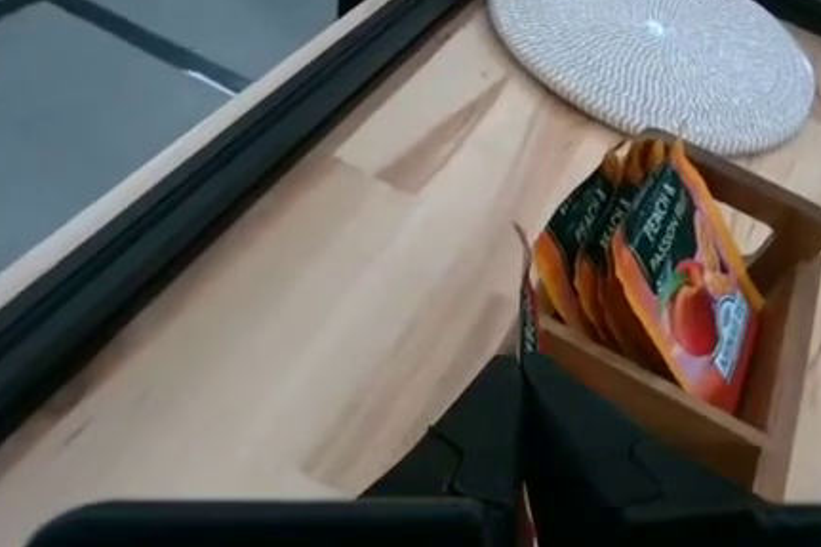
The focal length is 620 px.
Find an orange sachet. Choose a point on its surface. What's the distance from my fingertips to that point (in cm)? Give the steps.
Where the fingertips would meet: at (523, 385), depth ≈ 11.0 cm
Orange sachet: at (694, 296), depth ≈ 17.2 cm
Forward = object depth - fingertip depth = 17.2 - 11.0 = 6.2 cm
Right of the fingertips ≈ 5.3 cm
Down from the fingertips ≈ -1.4 cm
Total distance = sqrt(forward^2 + right^2 + down^2) = sqrt(6.2^2 + 5.3^2 + (-1.4)^2) = 8.3 cm
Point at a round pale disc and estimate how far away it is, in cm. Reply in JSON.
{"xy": [635, 33], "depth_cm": 35.4}
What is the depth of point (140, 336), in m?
0.194
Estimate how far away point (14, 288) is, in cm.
18.3
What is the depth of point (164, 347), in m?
0.193
